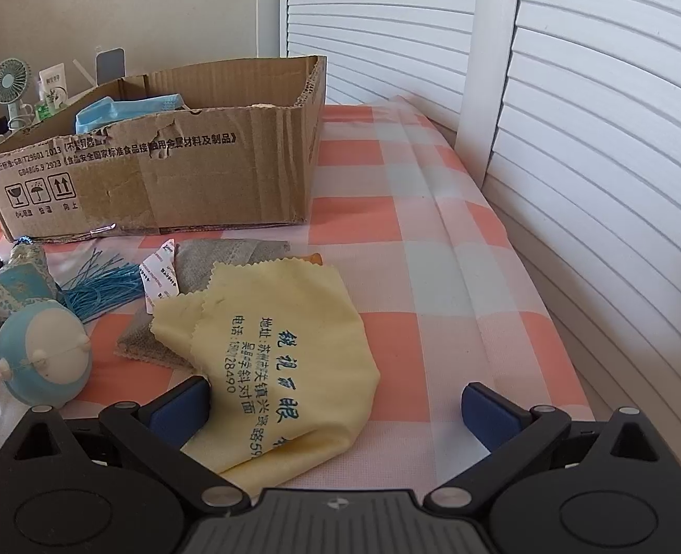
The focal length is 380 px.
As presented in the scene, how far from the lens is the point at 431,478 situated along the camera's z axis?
0.123 meters

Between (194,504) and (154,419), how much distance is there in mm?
44

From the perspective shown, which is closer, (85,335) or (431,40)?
(85,335)

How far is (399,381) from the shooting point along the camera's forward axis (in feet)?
0.510

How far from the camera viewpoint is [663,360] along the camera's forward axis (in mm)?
209

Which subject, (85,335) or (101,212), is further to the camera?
(101,212)

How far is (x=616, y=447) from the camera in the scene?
6.7 centimetres

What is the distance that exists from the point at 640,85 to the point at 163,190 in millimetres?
322

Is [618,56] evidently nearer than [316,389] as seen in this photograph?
No

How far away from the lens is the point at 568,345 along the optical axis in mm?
306

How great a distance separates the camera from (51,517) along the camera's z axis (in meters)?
0.040

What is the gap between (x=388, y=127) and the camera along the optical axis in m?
0.390

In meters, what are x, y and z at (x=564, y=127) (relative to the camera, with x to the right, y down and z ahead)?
(0.177, -0.121, 0.255)

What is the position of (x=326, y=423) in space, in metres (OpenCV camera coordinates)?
(-0.005, 0.048, 0.123)

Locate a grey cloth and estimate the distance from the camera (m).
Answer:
(230, 255), 0.198 m

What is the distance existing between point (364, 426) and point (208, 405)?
60 mm

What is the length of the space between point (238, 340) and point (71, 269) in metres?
0.154

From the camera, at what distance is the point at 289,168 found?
21.3cm
